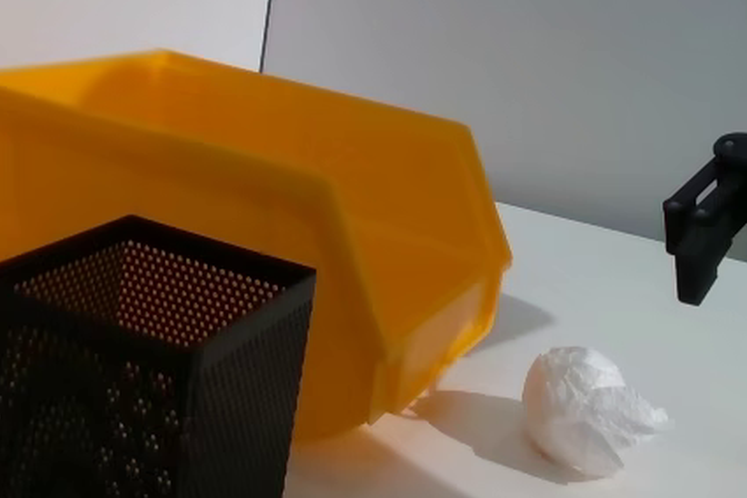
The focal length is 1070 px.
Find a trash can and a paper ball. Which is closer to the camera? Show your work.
Trash can: pixel (276, 187), depth: about 40.4 cm
Paper ball: pixel (589, 410), depth: about 44.5 cm
Depths: 40.4 < 44.5
Closer: trash can
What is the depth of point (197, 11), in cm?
76.4
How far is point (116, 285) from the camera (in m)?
0.359
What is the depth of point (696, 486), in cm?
46.2
